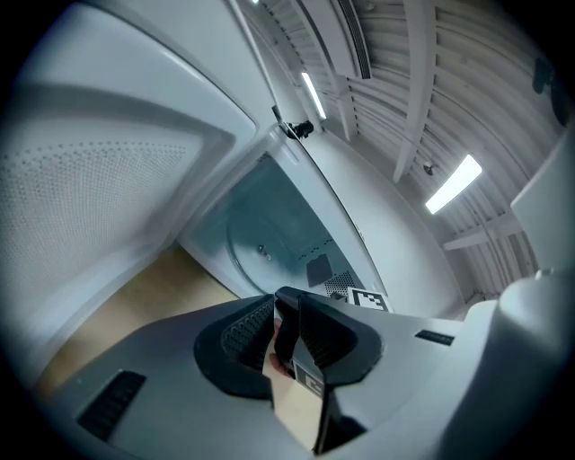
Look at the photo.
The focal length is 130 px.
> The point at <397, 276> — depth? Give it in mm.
Roughly 2139 millimetres from the viewpoint.
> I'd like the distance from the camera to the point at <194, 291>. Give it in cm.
That's 19.6 centimetres.
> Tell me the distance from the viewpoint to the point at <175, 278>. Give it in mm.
It's roughly 179 millimetres from the lens.
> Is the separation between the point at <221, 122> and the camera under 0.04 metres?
No.
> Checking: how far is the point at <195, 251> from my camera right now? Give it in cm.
Maybe 20.4 centimetres.
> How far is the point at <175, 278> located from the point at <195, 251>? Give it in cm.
5.8 centimetres
